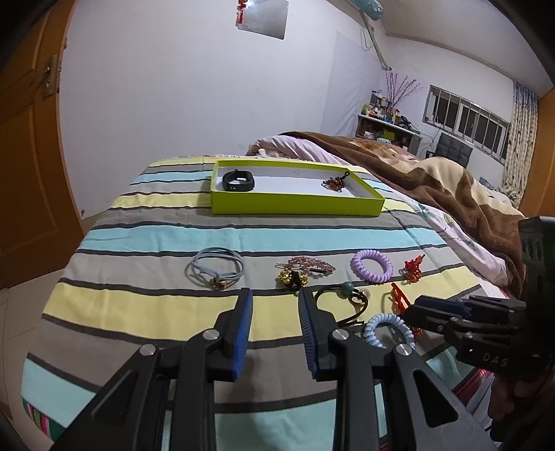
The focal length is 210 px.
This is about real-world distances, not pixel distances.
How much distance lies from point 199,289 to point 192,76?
4.276 ft

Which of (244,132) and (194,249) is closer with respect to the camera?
(194,249)

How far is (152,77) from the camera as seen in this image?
77.4 centimetres

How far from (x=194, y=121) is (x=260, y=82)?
551 millimetres

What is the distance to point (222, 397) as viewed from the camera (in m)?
0.109

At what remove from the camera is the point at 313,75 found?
4.618 ft

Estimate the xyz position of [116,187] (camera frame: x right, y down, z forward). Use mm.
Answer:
(-953, -306, 1000)

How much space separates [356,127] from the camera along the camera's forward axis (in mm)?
2166

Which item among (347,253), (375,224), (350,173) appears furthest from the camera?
(350,173)

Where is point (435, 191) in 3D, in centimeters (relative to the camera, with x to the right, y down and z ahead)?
(60.8, -17.6, 62.4)

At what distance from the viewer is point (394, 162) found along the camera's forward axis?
0.813m

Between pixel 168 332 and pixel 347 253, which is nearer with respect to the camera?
pixel 168 332

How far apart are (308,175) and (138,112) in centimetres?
108.4

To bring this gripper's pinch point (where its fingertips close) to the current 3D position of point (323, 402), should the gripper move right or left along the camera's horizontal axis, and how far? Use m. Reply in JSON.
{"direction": "right", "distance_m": 0.033}

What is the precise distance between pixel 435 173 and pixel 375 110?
6.390 ft

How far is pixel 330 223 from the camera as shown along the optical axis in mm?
301

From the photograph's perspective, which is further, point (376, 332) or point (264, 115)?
point (264, 115)

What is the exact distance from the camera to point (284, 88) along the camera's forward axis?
1.341m

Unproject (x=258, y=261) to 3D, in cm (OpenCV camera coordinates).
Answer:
(-1.7, 2.4, 22.3)

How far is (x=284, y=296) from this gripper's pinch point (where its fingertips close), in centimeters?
6.4

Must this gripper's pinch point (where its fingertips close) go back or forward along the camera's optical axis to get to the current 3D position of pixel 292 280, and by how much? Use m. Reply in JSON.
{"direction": "forward", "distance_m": 0.067}

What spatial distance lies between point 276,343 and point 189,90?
135.0 centimetres

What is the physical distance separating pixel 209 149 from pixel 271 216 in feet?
4.014

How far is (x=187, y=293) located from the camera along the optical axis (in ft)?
0.583

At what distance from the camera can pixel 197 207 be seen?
294 millimetres

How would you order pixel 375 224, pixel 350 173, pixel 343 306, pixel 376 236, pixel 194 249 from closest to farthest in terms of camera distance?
pixel 343 306 < pixel 194 249 < pixel 376 236 < pixel 375 224 < pixel 350 173

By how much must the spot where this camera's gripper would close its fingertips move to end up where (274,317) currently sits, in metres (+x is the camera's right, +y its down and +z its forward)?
(0.000, 0.032, 0.041)
